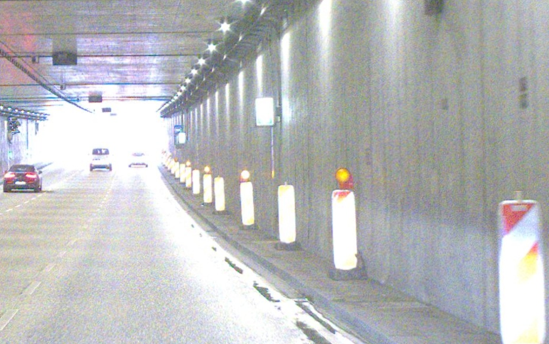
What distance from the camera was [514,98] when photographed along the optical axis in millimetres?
17368

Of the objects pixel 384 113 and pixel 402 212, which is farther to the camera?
pixel 384 113

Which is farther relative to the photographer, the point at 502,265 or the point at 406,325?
the point at 406,325

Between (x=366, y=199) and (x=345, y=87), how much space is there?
5.48 m

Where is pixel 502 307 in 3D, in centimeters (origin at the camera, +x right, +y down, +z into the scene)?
(195, 116, 1756)

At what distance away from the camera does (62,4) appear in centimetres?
4385

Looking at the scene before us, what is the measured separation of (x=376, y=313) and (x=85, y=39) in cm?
3608

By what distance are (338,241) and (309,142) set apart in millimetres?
6645

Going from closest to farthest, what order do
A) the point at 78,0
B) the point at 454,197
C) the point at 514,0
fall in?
the point at 514,0
the point at 454,197
the point at 78,0

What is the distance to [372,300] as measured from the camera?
2368 cm

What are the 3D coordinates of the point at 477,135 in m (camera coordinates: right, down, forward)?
(1.92, -0.34, 19.32)

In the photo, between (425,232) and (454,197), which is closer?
(454,197)

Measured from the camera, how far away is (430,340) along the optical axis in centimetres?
1815

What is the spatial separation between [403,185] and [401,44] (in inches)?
69.2

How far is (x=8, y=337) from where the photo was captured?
754 inches

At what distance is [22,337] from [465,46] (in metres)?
5.16

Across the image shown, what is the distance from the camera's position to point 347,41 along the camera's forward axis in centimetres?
3216

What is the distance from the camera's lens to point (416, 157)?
77.9 feet

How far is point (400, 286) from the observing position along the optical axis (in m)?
24.9

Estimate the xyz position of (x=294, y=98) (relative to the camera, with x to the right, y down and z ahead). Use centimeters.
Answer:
(44, -158, 4414)

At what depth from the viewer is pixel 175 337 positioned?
19.7 m

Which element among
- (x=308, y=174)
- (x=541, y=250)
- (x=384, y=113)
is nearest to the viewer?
(x=541, y=250)

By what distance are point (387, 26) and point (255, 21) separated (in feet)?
73.2
